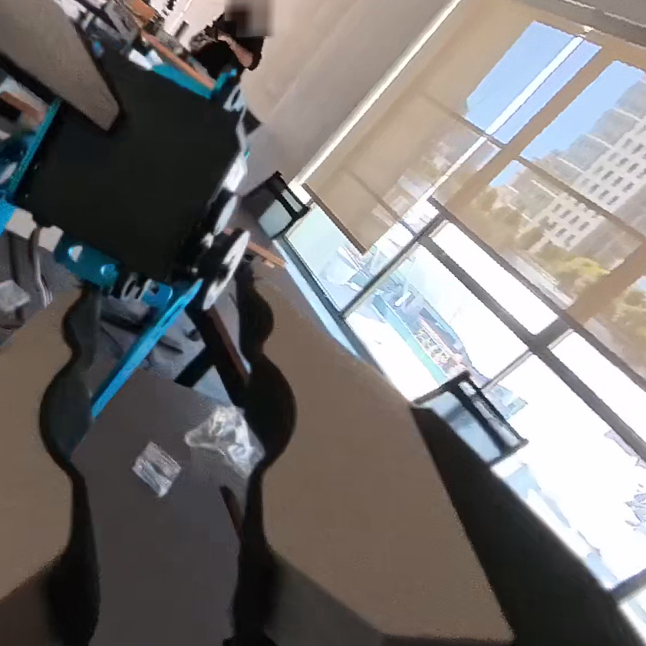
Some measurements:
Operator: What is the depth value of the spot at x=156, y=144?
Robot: 13.3 cm.
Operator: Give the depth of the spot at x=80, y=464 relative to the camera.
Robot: It's roughly 50.3 cm from the lens.
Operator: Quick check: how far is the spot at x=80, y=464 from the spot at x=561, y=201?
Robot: roughly 409.8 cm
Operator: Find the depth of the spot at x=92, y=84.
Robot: The camera is 12.6 cm from the spot at x=92, y=84.
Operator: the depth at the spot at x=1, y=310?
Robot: Roughly 114.2 cm from the viewpoint.
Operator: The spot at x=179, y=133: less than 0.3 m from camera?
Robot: Yes
